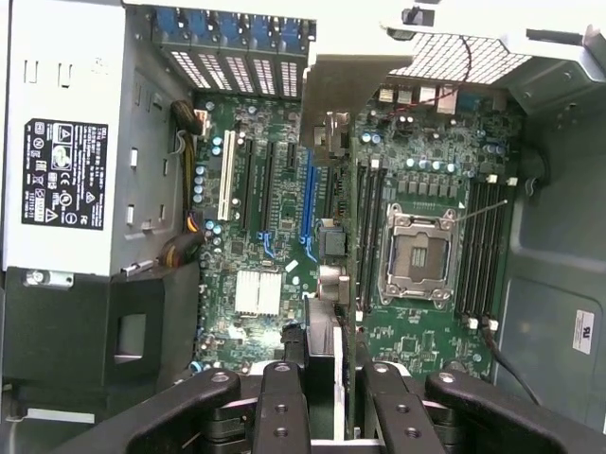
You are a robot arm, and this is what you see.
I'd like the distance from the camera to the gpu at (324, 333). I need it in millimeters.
129 mm
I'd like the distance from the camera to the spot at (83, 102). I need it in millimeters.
221 mm
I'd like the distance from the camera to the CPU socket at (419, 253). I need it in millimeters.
374 mm
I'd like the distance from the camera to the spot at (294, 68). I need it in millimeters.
284 mm
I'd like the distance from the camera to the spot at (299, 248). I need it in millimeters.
374 mm
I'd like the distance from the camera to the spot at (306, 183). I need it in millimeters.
370 mm
